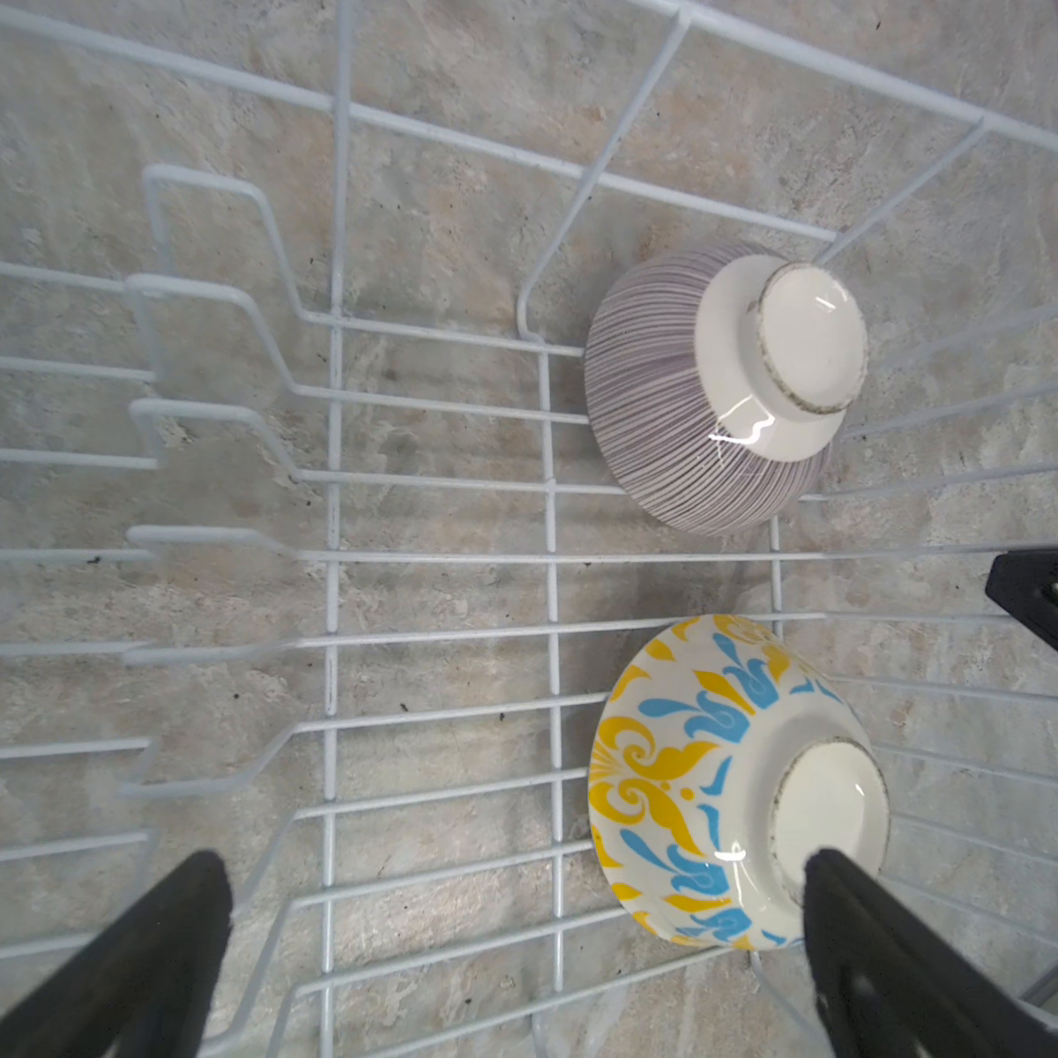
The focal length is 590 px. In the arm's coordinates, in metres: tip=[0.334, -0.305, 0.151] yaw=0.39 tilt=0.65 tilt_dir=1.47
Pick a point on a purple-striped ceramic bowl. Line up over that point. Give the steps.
Purple-striped ceramic bowl: at (727, 332)
Spot straight below the gripper: (385, 724)
Offset right in the image ≈ 0.097 m
Offset up in the image ≈ 0.126 m
Image right, in the arm's axes = (cos(yaw), sin(yaw)) = (cos(0.39), sin(0.39)) = (0.925, 0.380)
Image up, in the arm's axes = (-sin(yaw), cos(yaw)) = (-0.380, 0.925)
Move = offset right × image right + offset up × image up = 0.097 × (0.925, 0.380) + 0.126 × (-0.380, 0.925) = (0.042, 0.153) m
Target = tip + move = (0.334, -0.305) + (0.042, 0.153) = (0.376, -0.152) m
Distance to move = √(0.042² + 0.153²) = 0.159 m
Lined up before the move (within 0.02 m)? 0.159 ≥ 0.02, so no
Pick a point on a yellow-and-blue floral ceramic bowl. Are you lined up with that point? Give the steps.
Yellow-and-blue floral ceramic bowl: at (733, 769)
Spot straight below the gripper: (385, 724)
Offset right in the image ≈ 0.101 m
Offset up in the image ≈ -0.007 m
Image right, in the arm's axes = (cos(yaw), sin(yaw)) = (cos(0.39), sin(0.39)) = (0.925, 0.380)
Image up, in the arm's axes = (-sin(yaw), cos(yaw)) = (-0.380, 0.925)
Move = offset right × image right + offset up × image up = 0.101 × (0.925, 0.380) + (-0.007) × (-0.380, 0.925) = (0.096, 0.032) m
Target = tip + move = (0.334, -0.305) + (0.096, 0.032) = (0.430, -0.273) m
Distance to move = √(0.096² + 0.032²) = 0.101 m
Lined up (within 0.02 m)? 0.101 ≥ 0.02, so no
